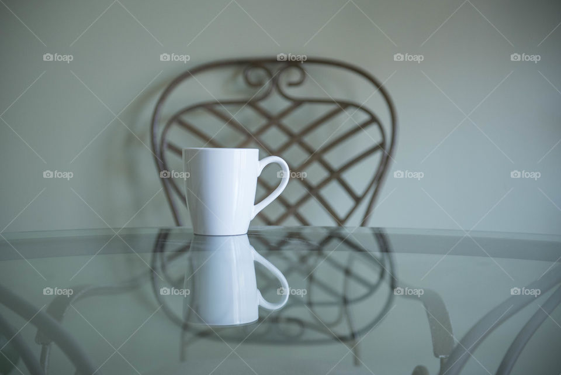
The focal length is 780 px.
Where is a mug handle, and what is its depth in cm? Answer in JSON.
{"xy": [278, 188], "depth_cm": 91.9}
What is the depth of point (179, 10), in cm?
144.6
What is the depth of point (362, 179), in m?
1.47
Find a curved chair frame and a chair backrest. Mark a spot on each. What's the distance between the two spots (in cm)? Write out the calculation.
Curved chair frame: pixel (277, 123), depth ≈ 143.3 cm
Chair backrest: pixel (282, 133), depth ≈ 145.0 cm
Offset in the image plane ≈ 2.1 cm
Depth offset = 145.0 - 143.3 = 1.7 cm
Distance = √(offset in the image plane² + depth offset²) = √(2.1² + 1.7²) = 2.7 cm
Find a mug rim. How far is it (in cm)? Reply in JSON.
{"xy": [218, 148], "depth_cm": 85.4}
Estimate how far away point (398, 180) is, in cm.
146.8
